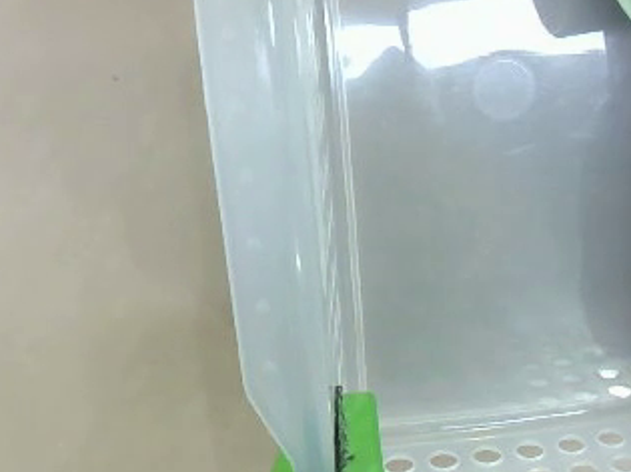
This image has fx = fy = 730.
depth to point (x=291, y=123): 0.10 m
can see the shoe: NO
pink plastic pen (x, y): can't see any pink plastic pen
